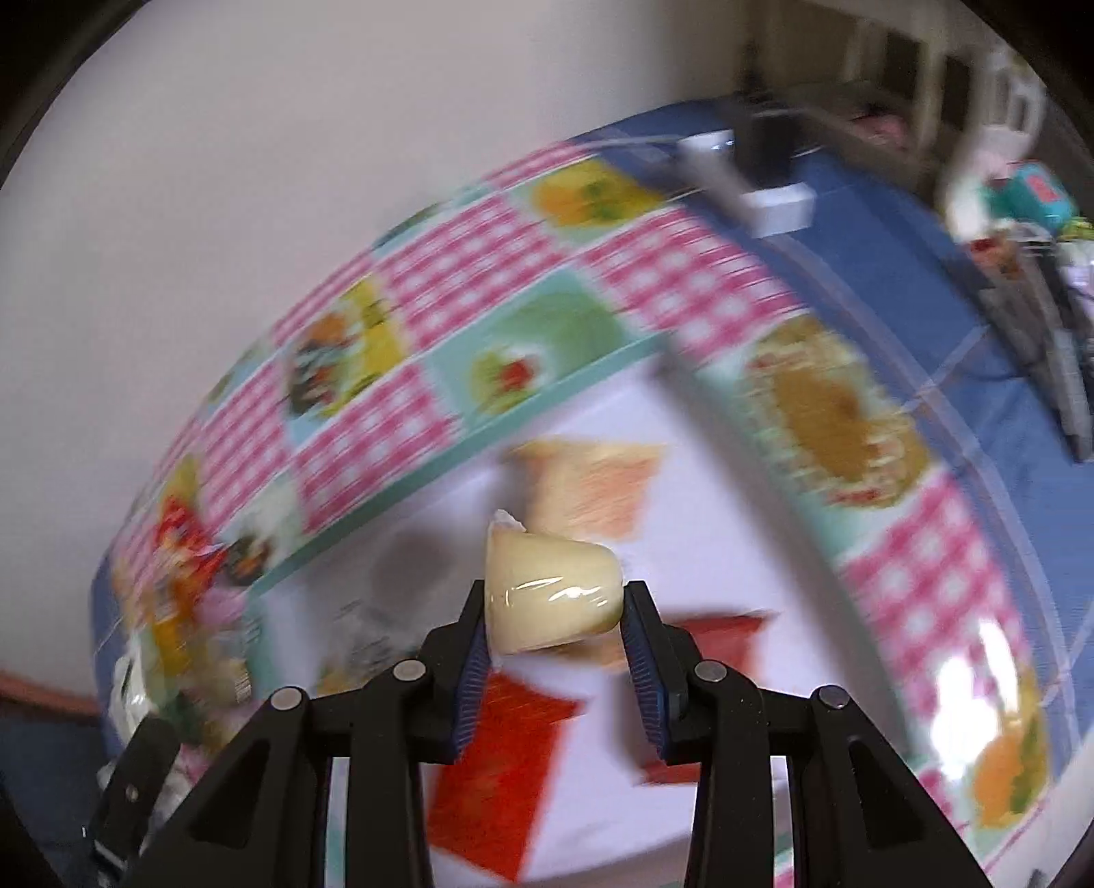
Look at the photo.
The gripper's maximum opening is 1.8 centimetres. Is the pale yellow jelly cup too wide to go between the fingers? yes
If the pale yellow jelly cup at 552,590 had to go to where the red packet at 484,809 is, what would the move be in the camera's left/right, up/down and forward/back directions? left: 3.2 centimetres, then down: 12.5 centimetres, then forward: 4.7 centimetres
